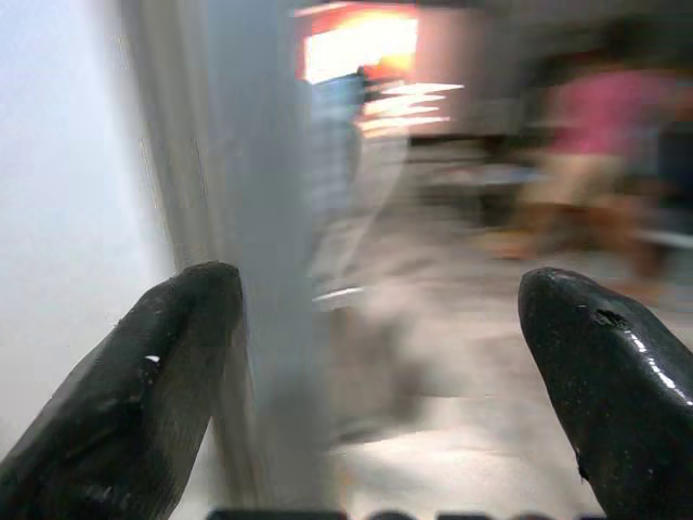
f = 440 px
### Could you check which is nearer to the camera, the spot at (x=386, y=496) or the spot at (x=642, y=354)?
the spot at (x=642, y=354)

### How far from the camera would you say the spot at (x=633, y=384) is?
around 0.063 metres

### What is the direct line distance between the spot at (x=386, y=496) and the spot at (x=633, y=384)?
around 0.949 metres

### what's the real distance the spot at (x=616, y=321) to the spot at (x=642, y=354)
around 0.008 metres

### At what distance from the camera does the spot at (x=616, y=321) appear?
around 0.071 metres

